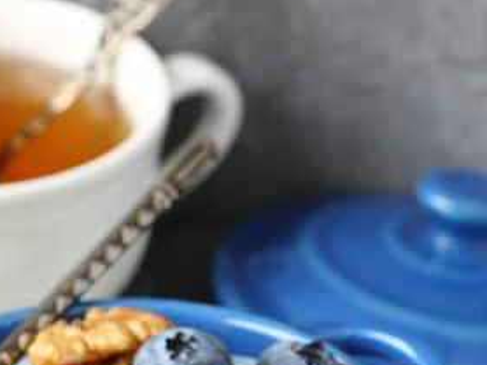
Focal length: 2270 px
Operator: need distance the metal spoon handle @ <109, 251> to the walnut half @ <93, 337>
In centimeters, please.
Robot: Approx. 3.4 cm.
